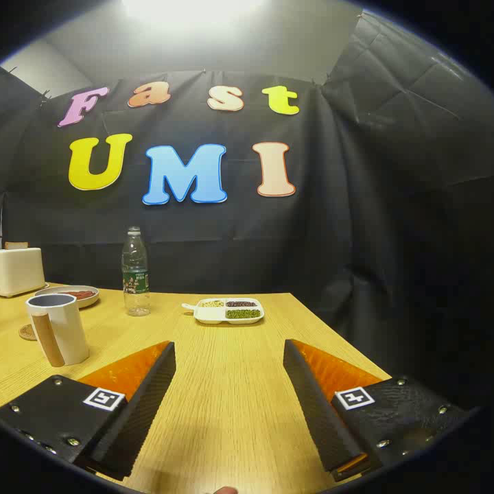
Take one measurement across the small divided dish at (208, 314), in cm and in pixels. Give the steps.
Physical size ≈ 15.0 cm
Opposite edges: (193, 311), (263, 311)
Apparent size = 263 - 193 = 70 px
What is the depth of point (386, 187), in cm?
68.7
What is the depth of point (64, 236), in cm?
76.5
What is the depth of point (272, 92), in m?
0.89
